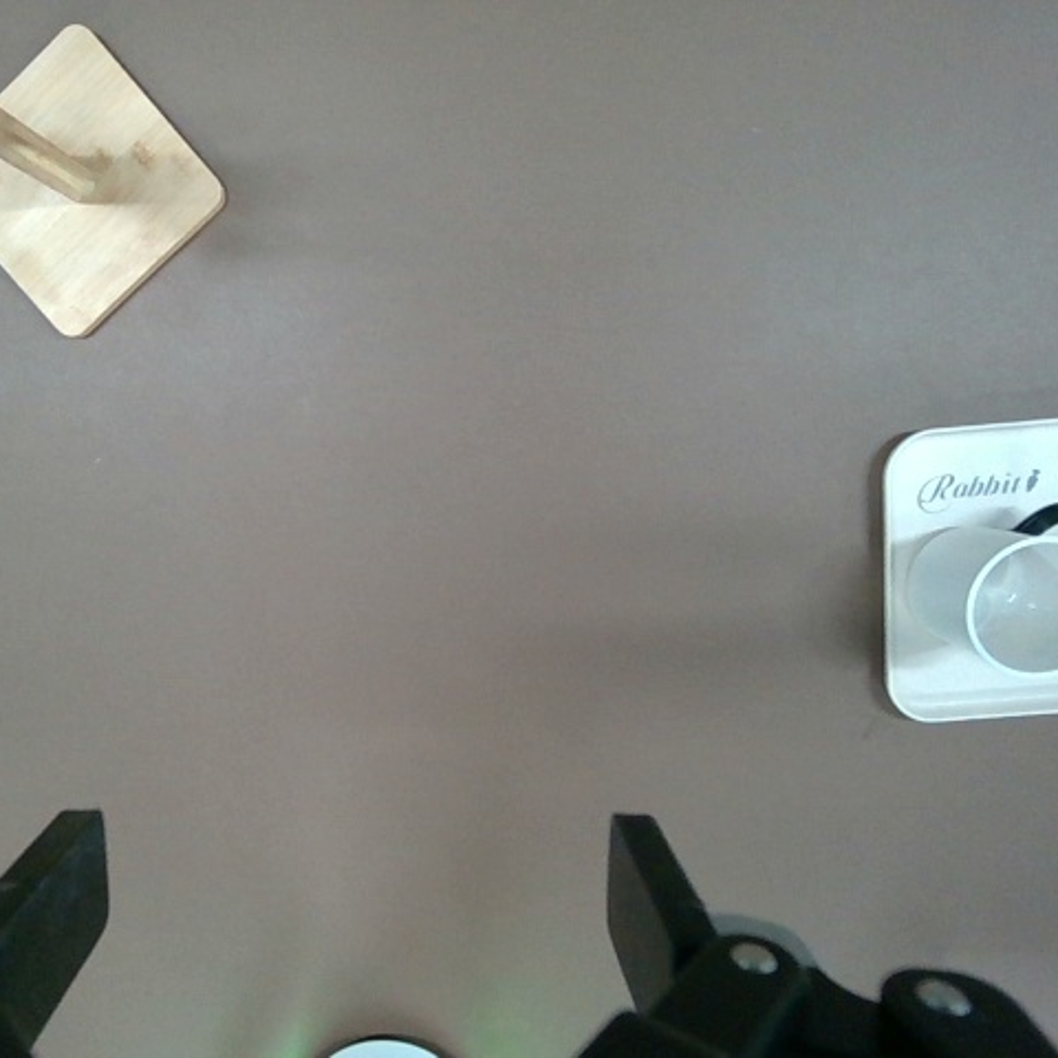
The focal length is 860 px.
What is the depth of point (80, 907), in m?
0.142
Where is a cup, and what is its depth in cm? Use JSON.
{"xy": [1017, 596], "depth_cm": 62.4}
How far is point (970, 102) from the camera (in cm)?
59.2
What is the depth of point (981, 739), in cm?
65.4
